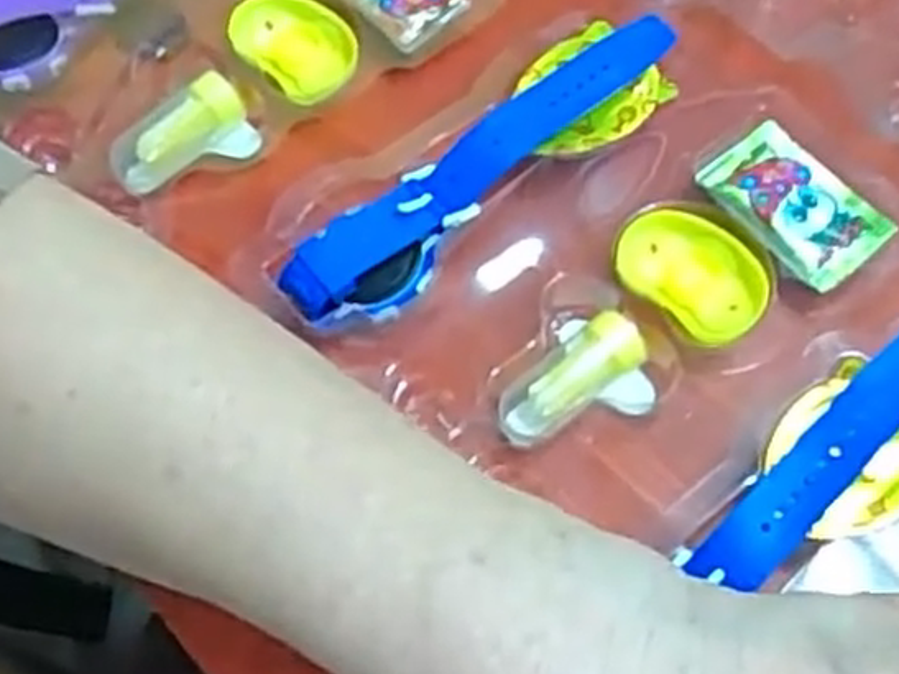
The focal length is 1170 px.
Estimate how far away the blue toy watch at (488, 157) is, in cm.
36.1
